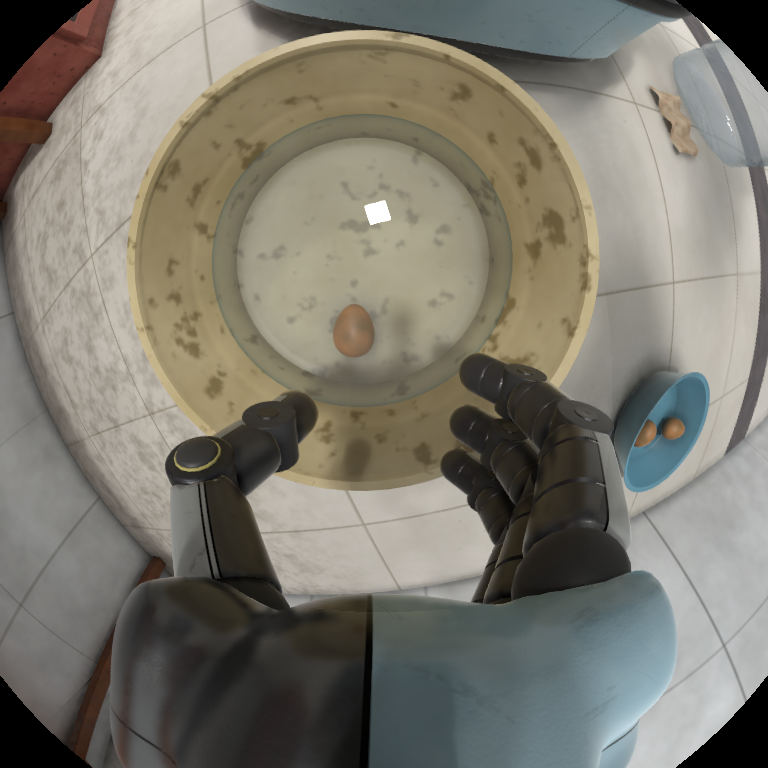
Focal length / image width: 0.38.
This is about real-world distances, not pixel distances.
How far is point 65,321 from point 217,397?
19.74 inches

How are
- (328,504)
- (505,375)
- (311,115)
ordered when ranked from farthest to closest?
(328,504), (311,115), (505,375)

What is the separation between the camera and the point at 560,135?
0.12 meters

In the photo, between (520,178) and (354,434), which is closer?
(520,178)

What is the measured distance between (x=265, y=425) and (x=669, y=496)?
95.7 cm

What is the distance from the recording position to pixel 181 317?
218 mm

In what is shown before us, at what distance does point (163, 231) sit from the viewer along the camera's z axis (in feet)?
0.57

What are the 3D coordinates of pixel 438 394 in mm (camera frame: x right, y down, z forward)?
(54, 10, 286)

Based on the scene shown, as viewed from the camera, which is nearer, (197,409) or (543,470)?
(543,470)

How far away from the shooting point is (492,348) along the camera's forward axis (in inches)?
10.35

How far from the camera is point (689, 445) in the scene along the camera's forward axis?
1.063 ft

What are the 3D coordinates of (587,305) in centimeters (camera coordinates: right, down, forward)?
(14.6, -5.6, 16.8)

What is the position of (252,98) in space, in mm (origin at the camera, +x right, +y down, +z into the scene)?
(-103, -223, 131)

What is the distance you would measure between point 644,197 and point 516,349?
34.9 centimetres

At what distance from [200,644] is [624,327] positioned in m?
0.49

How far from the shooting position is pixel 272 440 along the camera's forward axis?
116mm

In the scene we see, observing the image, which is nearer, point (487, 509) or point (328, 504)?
point (487, 509)

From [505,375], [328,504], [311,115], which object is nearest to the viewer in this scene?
[505,375]

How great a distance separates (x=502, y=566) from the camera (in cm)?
6.9

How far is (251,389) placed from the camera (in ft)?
0.89

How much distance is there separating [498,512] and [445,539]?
0.43 m

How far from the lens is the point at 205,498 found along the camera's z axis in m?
0.07

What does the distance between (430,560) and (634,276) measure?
0.62 metres
